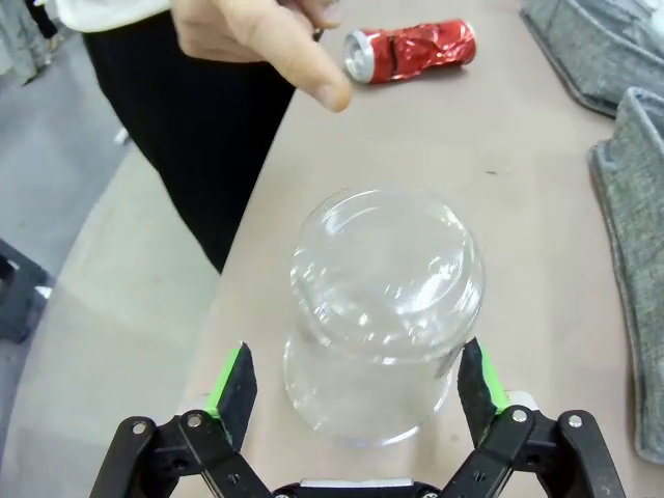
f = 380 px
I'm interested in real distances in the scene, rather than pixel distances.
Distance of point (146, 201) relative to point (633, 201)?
162.5cm
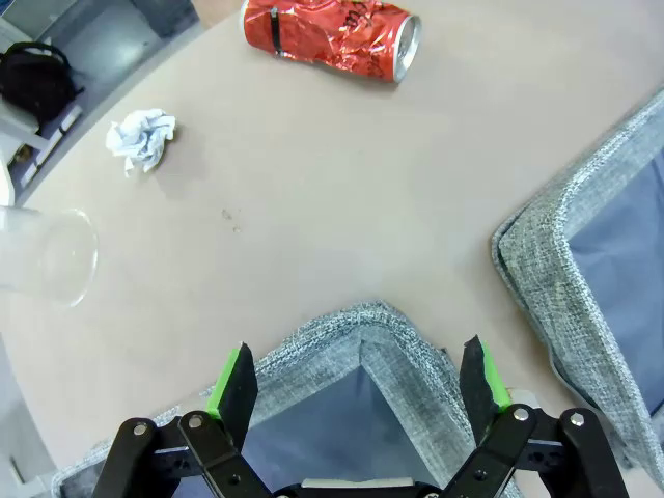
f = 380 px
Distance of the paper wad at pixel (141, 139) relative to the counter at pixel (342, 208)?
16.7cm
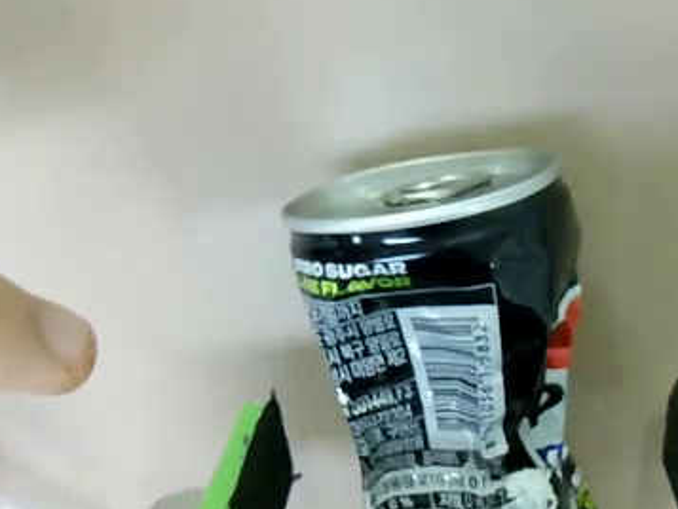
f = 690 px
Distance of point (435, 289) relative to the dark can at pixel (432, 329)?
0.7cm
